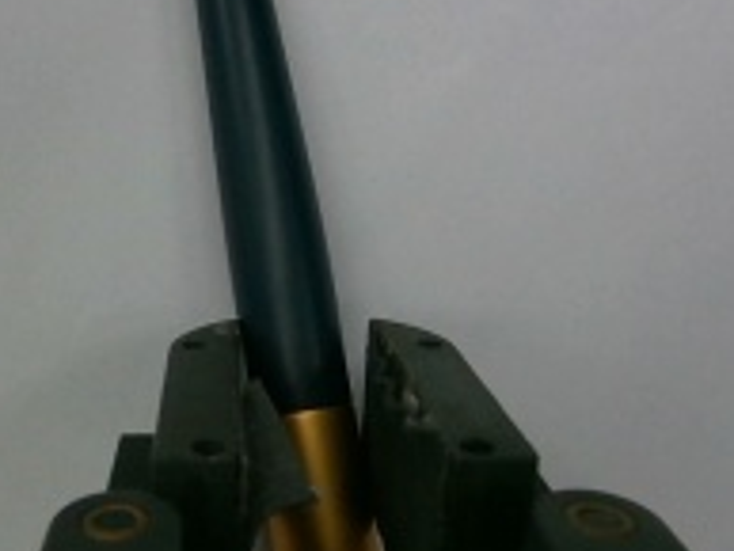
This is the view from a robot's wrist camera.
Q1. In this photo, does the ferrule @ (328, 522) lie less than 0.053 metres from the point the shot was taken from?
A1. No

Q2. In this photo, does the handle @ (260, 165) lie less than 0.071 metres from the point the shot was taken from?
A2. No

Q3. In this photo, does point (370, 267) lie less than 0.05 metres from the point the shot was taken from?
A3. No

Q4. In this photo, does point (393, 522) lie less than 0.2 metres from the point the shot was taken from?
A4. Yes

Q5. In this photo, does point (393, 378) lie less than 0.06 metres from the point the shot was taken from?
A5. No

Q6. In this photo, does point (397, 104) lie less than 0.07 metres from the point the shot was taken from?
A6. No

